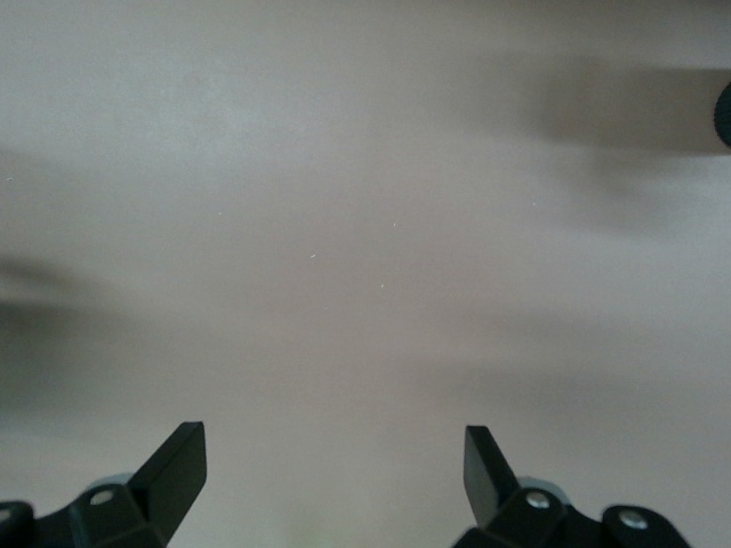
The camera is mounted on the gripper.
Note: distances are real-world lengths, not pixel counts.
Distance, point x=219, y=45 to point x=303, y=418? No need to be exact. 19 inches
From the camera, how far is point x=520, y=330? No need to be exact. 22 inches
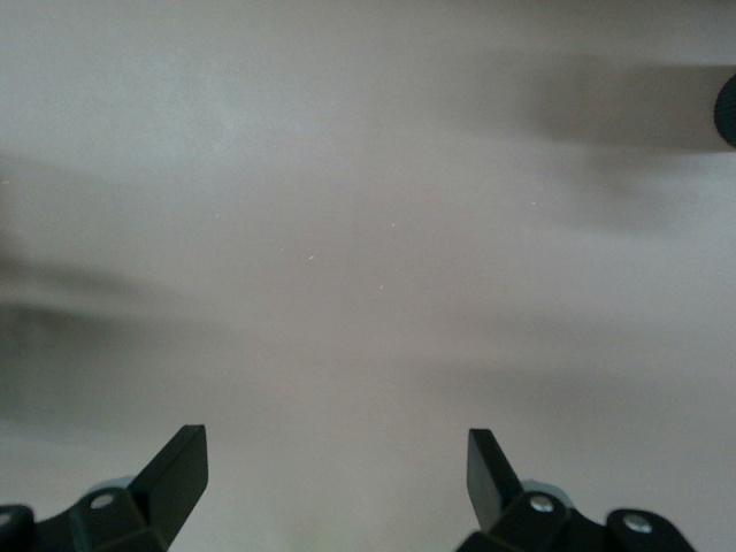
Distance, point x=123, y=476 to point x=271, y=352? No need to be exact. 12 inches
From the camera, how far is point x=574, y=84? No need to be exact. 20 inches
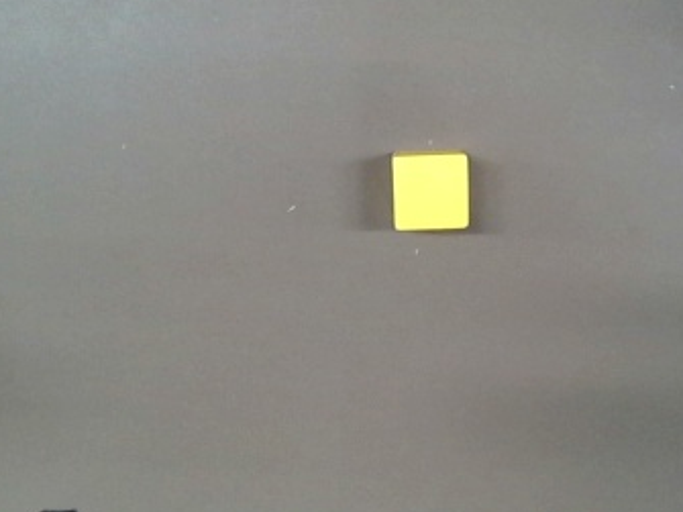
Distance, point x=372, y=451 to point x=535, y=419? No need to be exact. 5 inches
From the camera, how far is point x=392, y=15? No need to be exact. 22 inches
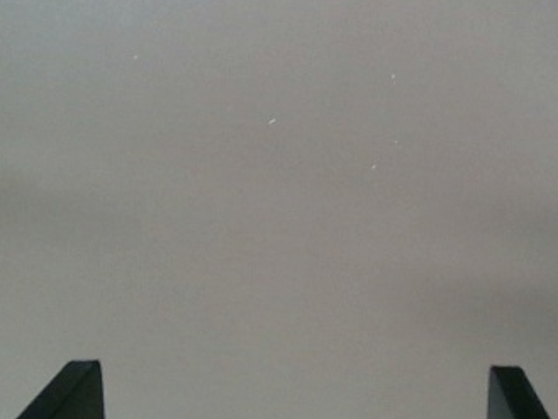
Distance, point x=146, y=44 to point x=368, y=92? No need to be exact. 8 inches
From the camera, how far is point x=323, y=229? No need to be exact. 23 inches
